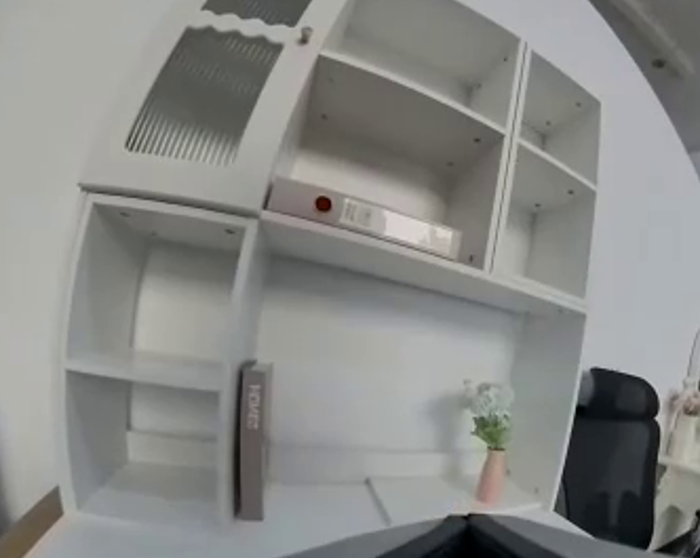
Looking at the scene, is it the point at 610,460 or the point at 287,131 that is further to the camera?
the point at 610,460

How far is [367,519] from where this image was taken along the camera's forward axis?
53.0cm

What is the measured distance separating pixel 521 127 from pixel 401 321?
0.754m

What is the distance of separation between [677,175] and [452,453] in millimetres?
1865

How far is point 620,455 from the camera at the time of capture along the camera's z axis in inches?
27.03

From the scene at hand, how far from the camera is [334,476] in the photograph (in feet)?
2.280

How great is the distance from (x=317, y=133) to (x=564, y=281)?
28.16 inches

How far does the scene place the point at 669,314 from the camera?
38.75 inches

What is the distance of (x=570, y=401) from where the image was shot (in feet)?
1.896

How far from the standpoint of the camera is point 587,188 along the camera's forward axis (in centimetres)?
65.9

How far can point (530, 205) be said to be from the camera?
0.848 metres

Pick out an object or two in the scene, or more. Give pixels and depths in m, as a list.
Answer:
- white shelving (353, 228): 0.543 m

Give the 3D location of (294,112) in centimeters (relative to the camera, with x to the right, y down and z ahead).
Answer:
(-10.5, -28.1, 56.4)

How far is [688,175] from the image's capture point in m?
1.173

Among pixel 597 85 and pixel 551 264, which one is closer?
pixel 551 264

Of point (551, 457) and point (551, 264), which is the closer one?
point (551, 457)

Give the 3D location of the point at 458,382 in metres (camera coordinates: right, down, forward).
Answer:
(0.281, 0.275, 0.791)

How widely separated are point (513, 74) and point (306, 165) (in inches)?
20.74
